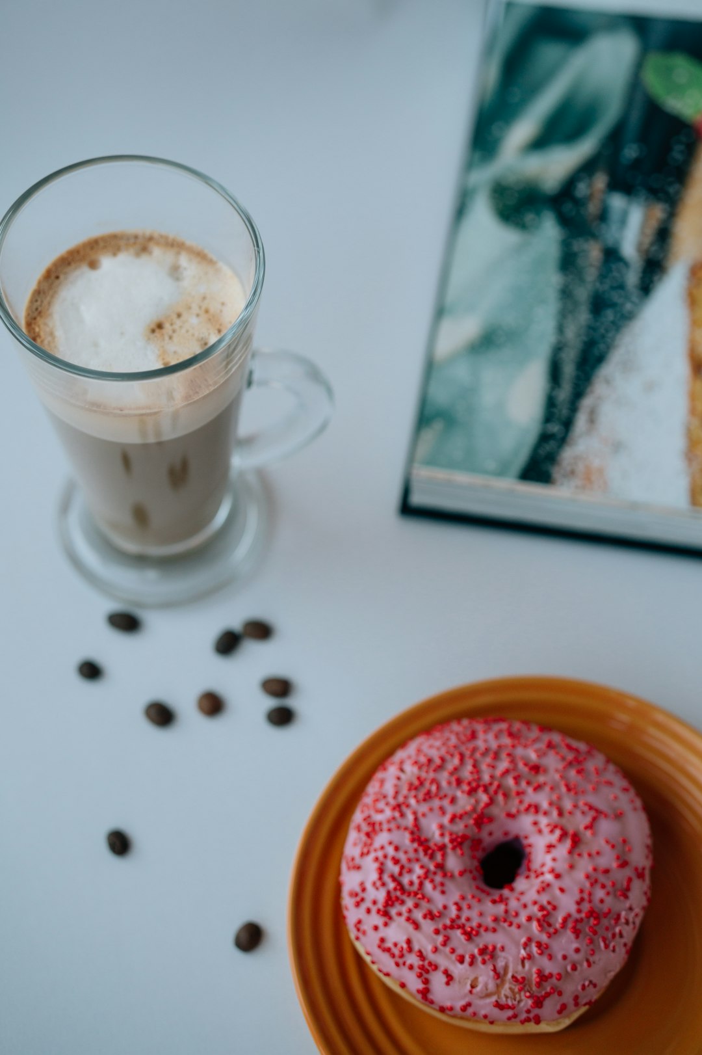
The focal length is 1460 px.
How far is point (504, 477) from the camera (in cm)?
49.0
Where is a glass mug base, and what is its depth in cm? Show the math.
Position in the image: (175, 569)
Opposite edges: (72, 562), (264, 537)
Size in the image = √((264 − 72)² + (562 − 537)²) = 194 px
Real size ≈ 6.5 cm
Distance = focal length × real size ÷ size in the image = 1460 × 6.5 ÷ 194 = 48.9 cm
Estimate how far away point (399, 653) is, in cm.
47.9
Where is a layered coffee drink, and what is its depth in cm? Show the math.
Position in the image: (160, 408)
Opposite edges: (125, 231), (164, 554)
Size in the image = √((164 − 125)² + (554 − 231)²) = 325 px
Real size ≈ 9.2 cm
Distance = focal length × real size ÷ size in the image = 1460 × 9.2 ÷ 325 = 41.3 cm
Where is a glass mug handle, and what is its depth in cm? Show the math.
Position in the image: (296, 418)
Opposite edges: (266, 464), (303, 356)
Size in the image = √((303 − 266)² + (464 − 356)²) = 114 px
Real size ≈ 3.8 cm
Distance = focal length × real size ÷ size in the image = 1460 × 3.8 ÷ 114 = 48.7 cm
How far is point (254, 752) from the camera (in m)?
0.47
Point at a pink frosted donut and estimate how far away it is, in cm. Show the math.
Position in the image: (496, 873)
Opposite edges: (437, 727), (562, 1027)
Size in the image = √((562 − 437)² + (1027 − 727)²) = 325 px
Real size ≈ 9.2 cm
Distance = focal length × real size ÷ size in the image = 1460 × 9.2 ÷ 325 = 41.3 cm
